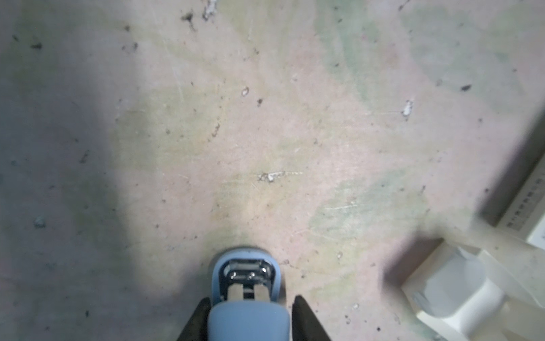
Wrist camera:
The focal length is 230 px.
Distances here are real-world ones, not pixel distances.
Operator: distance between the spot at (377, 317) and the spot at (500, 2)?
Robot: 0.127 m.
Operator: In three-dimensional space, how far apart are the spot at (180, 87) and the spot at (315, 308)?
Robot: 0.106 m.
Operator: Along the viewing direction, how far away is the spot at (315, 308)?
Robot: 0.107 m.
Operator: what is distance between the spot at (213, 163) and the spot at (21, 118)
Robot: 0.066 m.
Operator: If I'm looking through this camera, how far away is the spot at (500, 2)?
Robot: 0.089 m.
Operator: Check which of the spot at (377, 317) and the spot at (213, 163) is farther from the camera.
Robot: The spot at (377, 317).
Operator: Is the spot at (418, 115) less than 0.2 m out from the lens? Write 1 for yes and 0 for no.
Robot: 1
